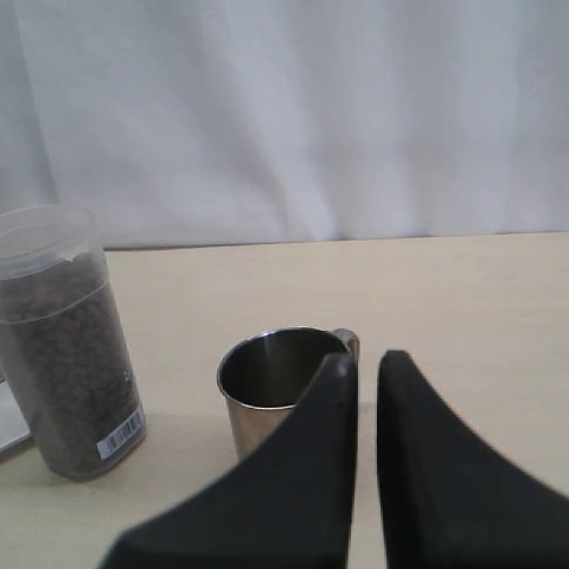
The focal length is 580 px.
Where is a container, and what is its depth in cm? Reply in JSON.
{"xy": [63, 343], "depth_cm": 36.0}
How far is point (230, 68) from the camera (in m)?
0.608
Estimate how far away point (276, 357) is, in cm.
39.7
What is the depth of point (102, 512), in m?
0.377
